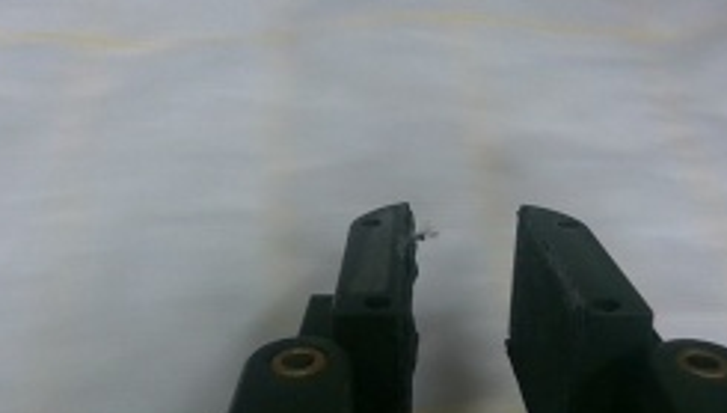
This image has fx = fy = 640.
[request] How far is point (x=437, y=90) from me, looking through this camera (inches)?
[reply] 6.1
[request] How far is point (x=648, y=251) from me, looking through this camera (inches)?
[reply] 5.3
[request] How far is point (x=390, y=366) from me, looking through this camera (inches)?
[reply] 3.0
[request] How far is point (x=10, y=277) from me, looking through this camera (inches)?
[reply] 5.4
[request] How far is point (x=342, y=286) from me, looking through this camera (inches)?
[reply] 3.3
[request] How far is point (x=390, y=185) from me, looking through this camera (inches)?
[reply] 5.6
